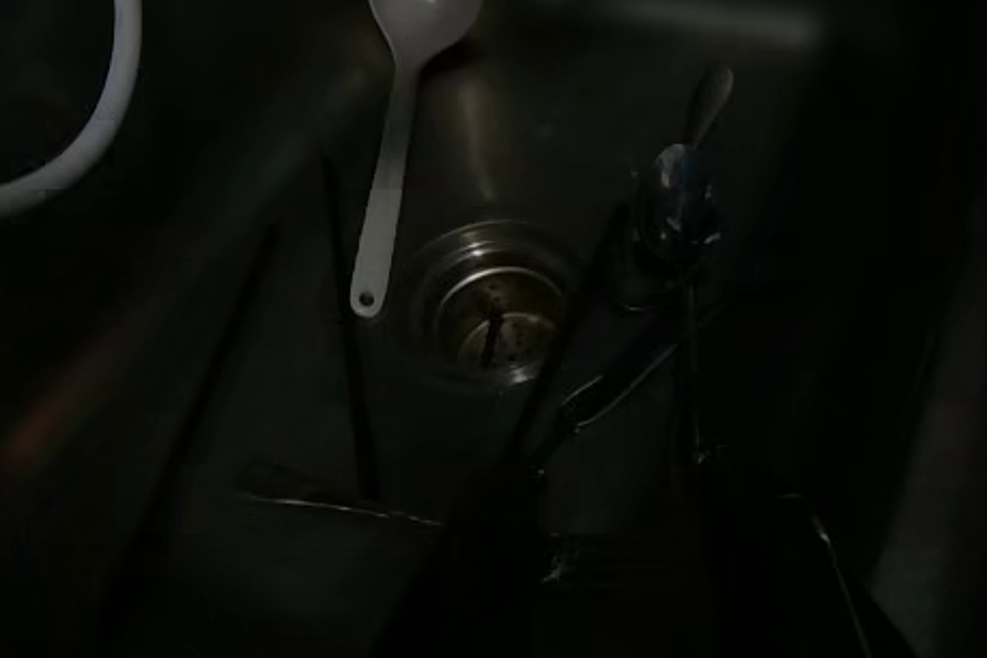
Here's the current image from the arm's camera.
(1) Set the gripper width for the drain at [495, 280]: how wide is it?
Solution: 7.4cm
(2) How far from the camera would you say the drain at [495, 280] is?
Solution: 44.2cm
